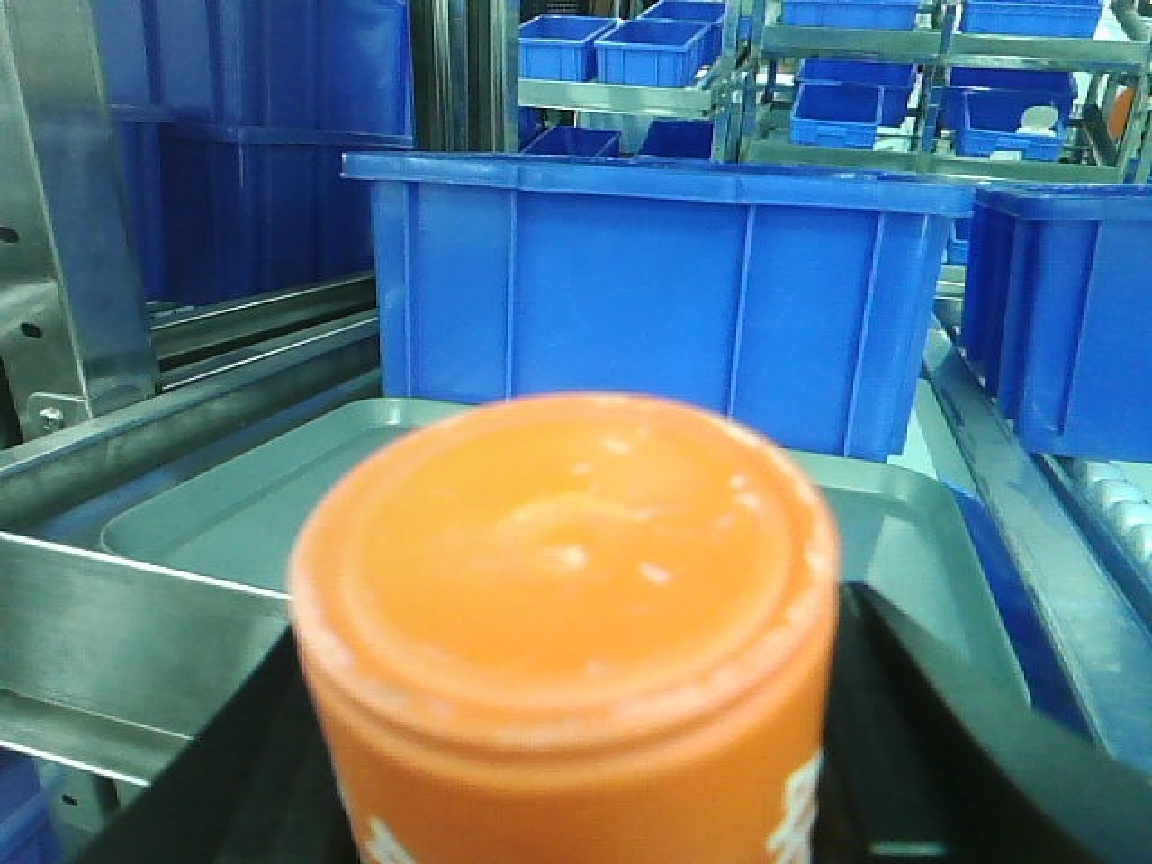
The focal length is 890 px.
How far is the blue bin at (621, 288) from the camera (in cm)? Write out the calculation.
Physical size ≈ 32.5 cm
Edges: (376, 260), (927, 324)
Size in pixels = √((927 - 376)² + (324 - 260)²) = 555 px
Distance from the camera = focal length × physical size / size in pixels = 890 × 32.5 / 555 = 52.1 cm
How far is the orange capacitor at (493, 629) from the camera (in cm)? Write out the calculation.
Physical size ≈ 4.6 cm
Edges: (296, 629), (836, 629)
Size in pixels = 836 - 296 = 540 px
Distance from the camera = focal length × physical size / size in pixels = 890 × 4.6 / 540 = 7.6 cm
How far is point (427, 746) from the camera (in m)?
0.067
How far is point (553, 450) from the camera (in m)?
0.091
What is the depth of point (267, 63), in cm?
78.9
